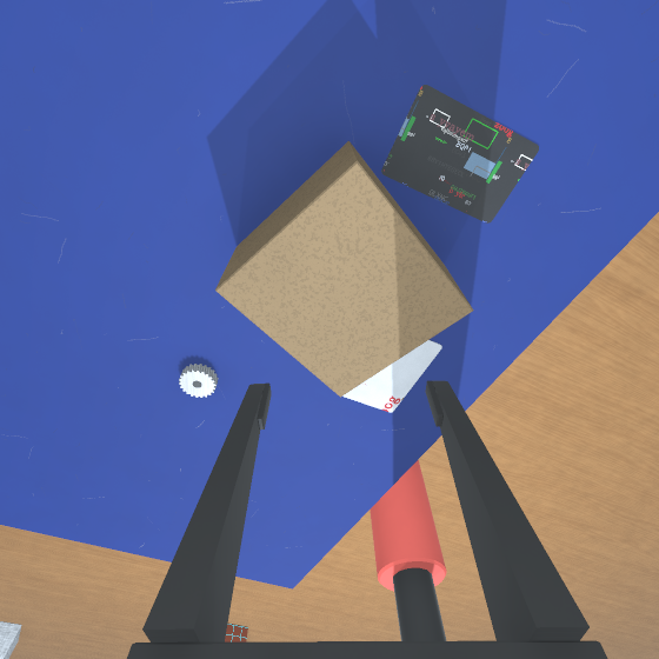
Going by depth from the camera, is the spot at (433, 426) the nearer one relative to the card at pixel (458, 155)?

no

Check whether the gear at pixel (198, 380) lies at a greater depth than the box at pixel (343, 277).

yes

How long would a straight line from the box at pixel (343, 277) to the card at pixel (458, 155) be, in centimeters?

Roughly 11.3 cm.

